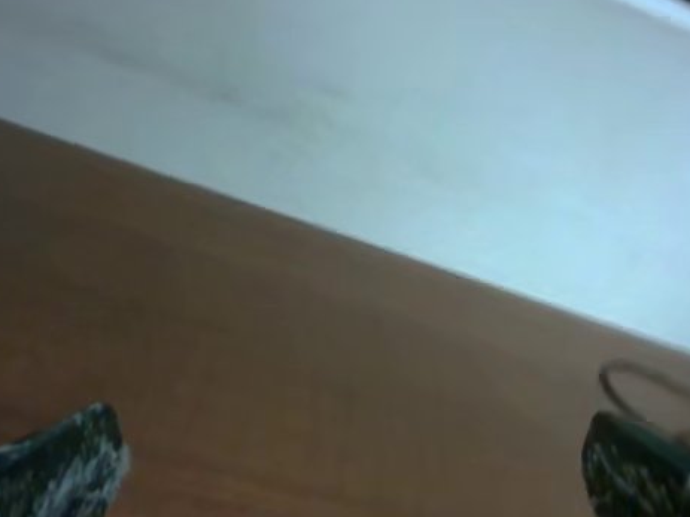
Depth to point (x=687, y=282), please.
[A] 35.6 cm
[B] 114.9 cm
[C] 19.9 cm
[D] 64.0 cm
D
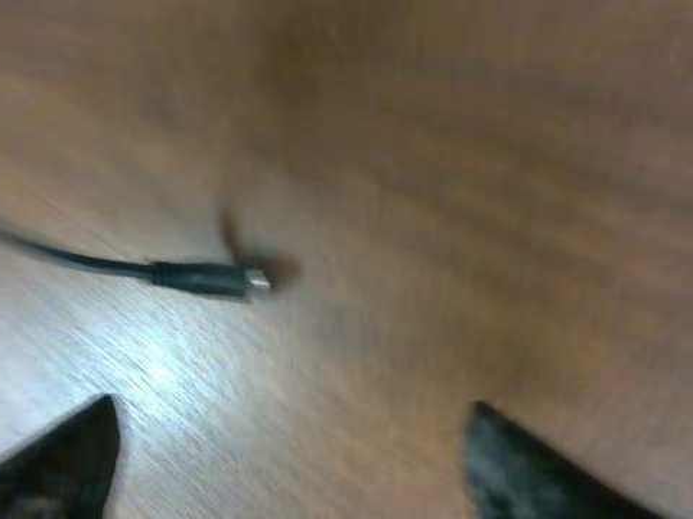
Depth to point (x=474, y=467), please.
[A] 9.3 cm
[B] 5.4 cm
A
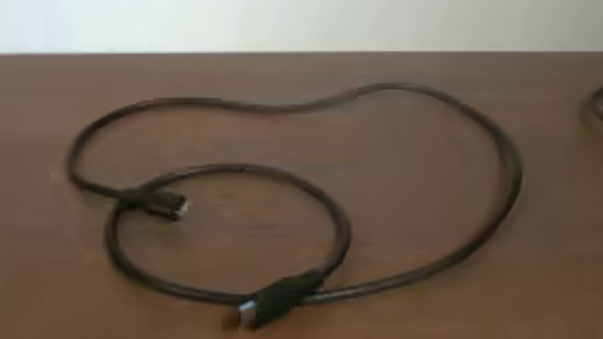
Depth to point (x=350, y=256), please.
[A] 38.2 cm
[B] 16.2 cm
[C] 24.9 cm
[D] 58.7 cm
A
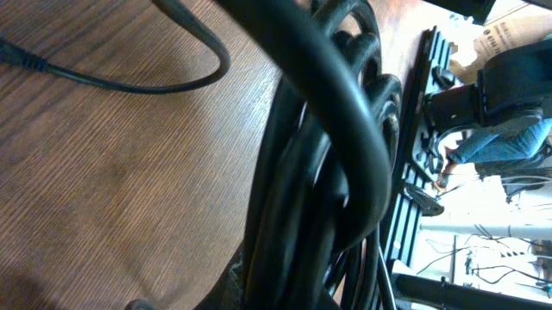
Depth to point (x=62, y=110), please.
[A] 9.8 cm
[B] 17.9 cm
B
